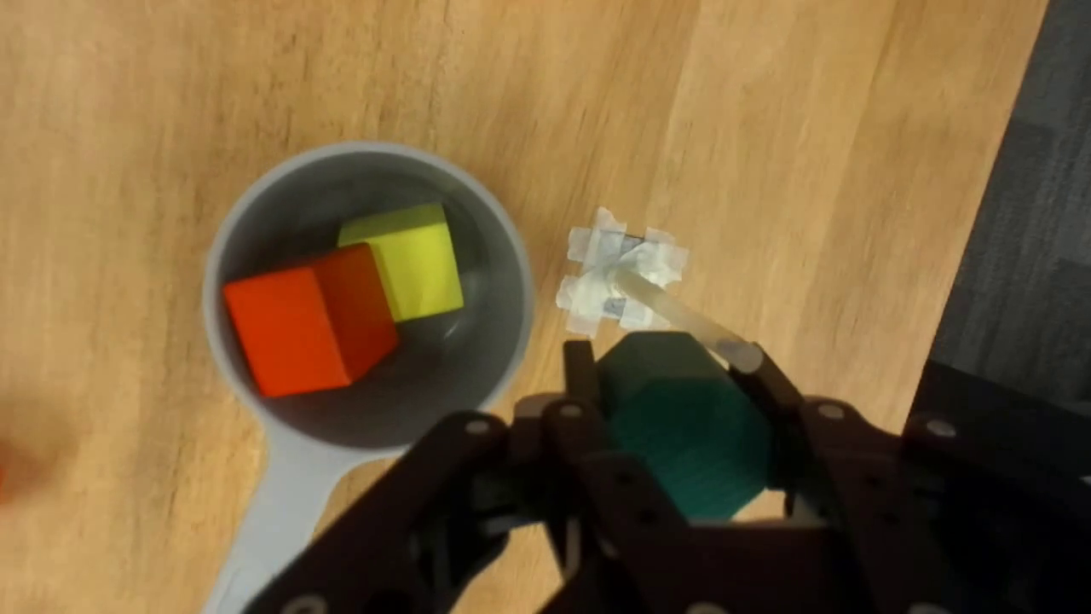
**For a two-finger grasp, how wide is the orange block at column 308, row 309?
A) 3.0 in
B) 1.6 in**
B

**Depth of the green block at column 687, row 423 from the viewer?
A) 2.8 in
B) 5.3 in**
B

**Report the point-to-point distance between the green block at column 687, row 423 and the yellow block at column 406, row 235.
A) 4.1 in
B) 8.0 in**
A

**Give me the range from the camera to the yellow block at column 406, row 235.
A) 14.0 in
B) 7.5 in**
B

